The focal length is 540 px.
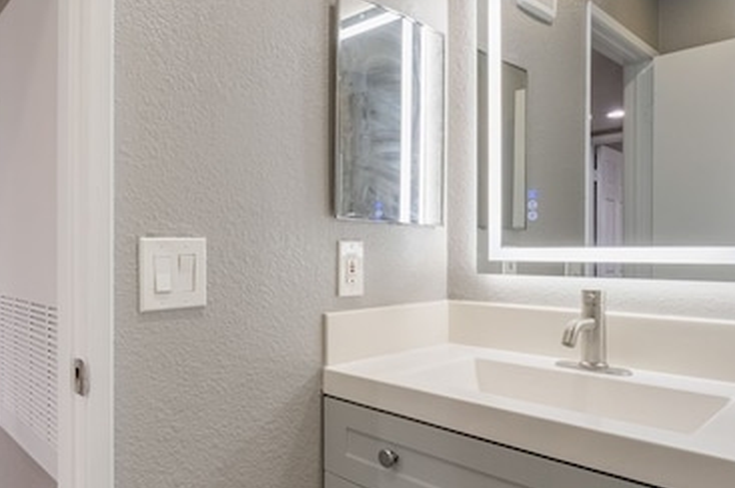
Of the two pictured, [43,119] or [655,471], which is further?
[43,119]

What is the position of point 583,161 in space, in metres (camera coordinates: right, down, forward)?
(0.50, -0.20, 1.43)

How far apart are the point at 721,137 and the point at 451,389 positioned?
2.52 ft

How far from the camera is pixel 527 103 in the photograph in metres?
1.52

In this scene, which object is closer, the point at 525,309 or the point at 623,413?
the point at 623,413

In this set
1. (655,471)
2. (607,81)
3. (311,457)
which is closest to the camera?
(655,471)

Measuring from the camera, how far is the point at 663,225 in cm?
133

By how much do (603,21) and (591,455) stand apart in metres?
1.04

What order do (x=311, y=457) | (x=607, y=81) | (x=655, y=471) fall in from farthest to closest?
(x=607, y=81) → (x=311, y=457) → (x=655, y=471)

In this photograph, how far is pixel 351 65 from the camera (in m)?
1.25

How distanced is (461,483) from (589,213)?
748 millimetres

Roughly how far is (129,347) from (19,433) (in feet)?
3.19

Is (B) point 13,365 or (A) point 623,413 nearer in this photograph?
(A) point 623,413

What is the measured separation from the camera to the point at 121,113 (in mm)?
840

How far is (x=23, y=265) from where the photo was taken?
1424 millimetres

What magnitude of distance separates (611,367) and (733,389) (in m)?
0.21

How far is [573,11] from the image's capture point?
1.46 metres

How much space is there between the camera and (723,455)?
0.78 metres

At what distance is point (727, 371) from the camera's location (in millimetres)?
1218

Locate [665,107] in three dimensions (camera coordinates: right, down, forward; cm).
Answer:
(63, -30, 133)

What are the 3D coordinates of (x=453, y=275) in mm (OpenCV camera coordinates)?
(226, 88, 1607)

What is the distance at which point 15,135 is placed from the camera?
58.1 inches

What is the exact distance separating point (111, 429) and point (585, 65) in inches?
52.4
